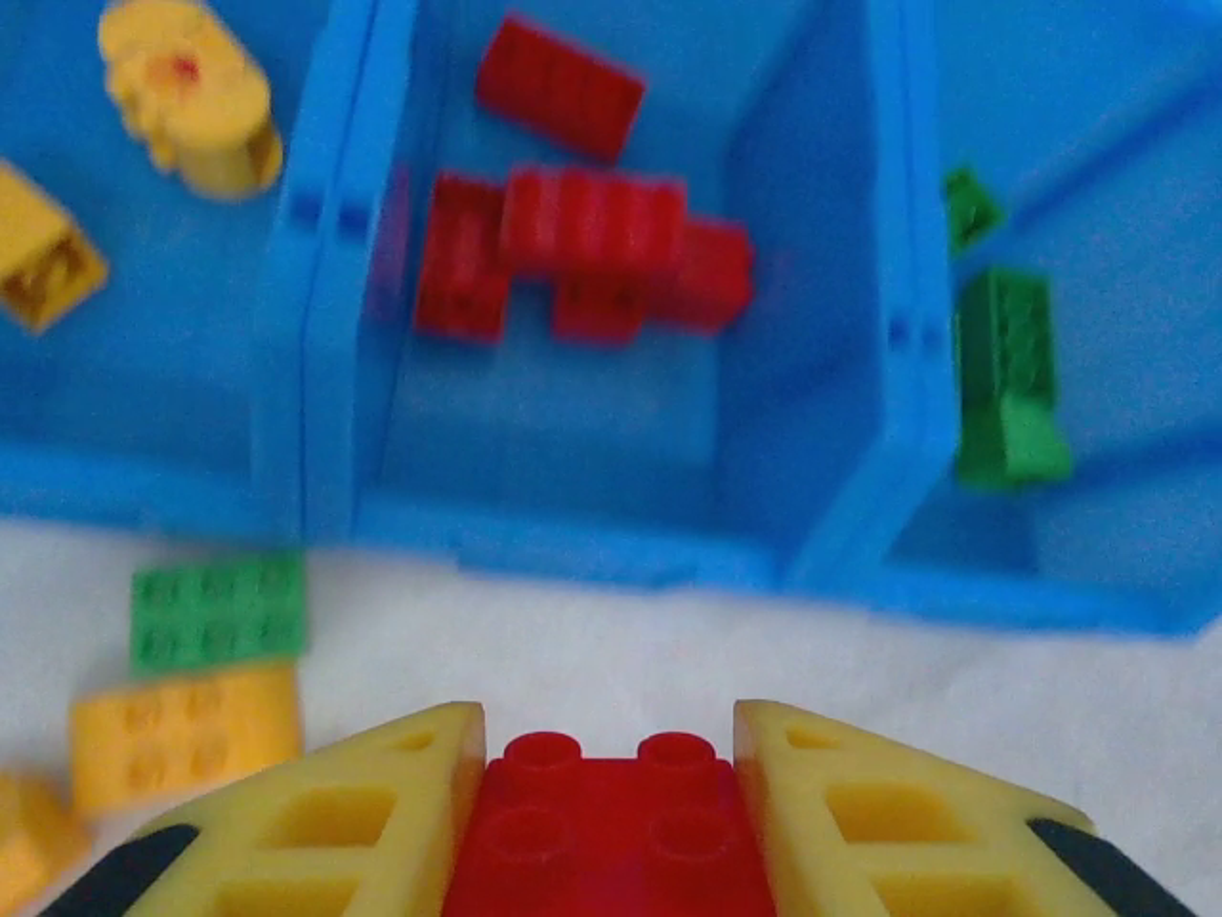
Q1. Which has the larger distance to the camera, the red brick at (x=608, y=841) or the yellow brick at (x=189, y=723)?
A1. The yellow brick.

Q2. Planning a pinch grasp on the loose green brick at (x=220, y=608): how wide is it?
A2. 3.3cm.

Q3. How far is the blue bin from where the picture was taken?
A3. 21.8cm.

